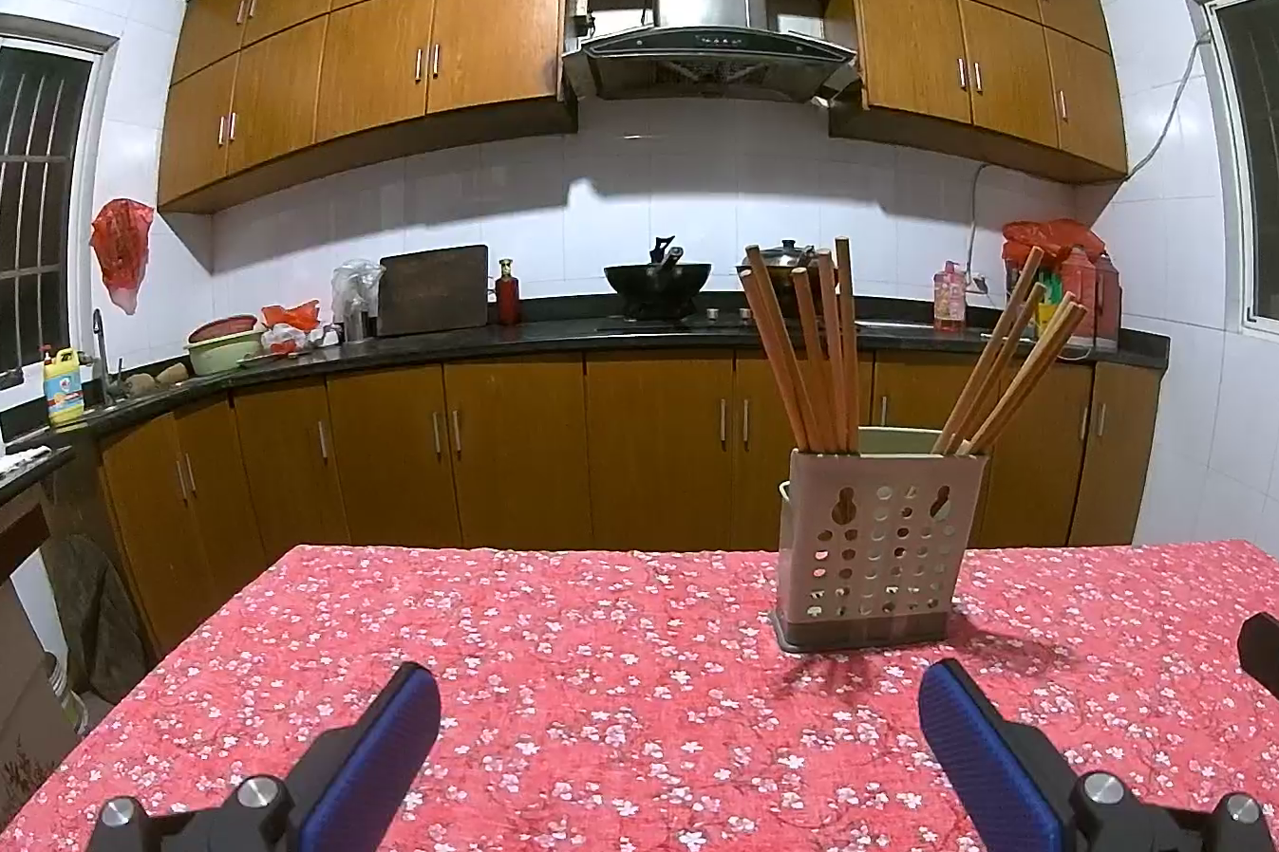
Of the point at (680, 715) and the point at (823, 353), the point at (823, 353) is higher.
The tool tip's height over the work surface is 15.6 cm.
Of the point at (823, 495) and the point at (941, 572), the point at (823, 495) is higher.
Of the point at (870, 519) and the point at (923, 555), the point at (870, 519) is higher.
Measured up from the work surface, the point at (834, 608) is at 3.2 cm.
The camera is 23.6 cm above the work surface.
